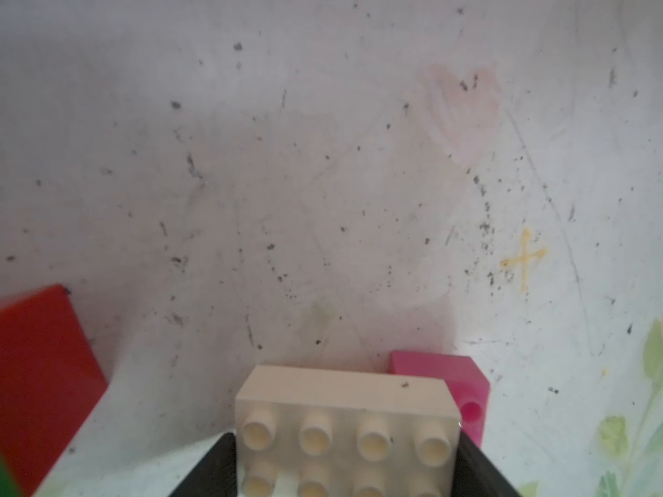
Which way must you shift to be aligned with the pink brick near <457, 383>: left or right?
right

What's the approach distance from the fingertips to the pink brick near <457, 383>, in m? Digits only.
0.019

